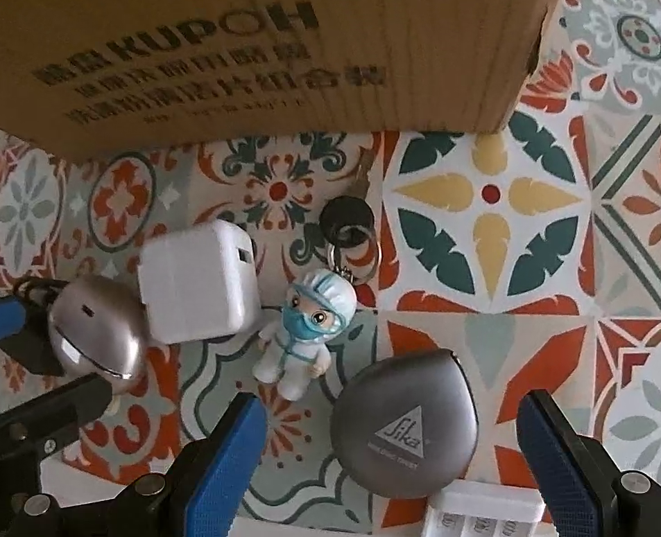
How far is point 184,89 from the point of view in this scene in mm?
139

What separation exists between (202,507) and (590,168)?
188mm

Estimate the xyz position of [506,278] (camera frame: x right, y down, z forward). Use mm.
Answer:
(71, 4, 162)

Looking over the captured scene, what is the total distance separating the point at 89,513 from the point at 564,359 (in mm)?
170

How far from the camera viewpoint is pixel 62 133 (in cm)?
16.8

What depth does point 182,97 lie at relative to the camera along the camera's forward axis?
0.145 meters

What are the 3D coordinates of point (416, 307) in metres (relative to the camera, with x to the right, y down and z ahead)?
(0.034, 0.016, 0.168)

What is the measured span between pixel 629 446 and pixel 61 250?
0.308 m

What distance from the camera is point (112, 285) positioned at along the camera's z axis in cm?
18.2

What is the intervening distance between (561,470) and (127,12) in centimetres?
15.5

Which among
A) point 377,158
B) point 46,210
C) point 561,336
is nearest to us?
point 561,336

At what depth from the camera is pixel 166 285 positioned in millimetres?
161

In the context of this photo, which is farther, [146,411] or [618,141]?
[146,411]

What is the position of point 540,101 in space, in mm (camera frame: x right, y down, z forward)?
(93, -78, 167)

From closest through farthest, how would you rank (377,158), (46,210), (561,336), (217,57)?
(217,57) → (561,336) → (377,158) → (46,210)

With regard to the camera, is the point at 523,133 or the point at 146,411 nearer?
the point at 523,133

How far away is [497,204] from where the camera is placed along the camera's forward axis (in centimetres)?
16.6

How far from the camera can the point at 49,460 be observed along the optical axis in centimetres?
20.3

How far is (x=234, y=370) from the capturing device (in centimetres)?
18.2

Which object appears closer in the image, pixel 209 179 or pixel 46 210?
pixel 209 179

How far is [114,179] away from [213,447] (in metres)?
0.175

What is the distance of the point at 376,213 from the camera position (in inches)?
6.95

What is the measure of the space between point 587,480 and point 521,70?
115 millimetres
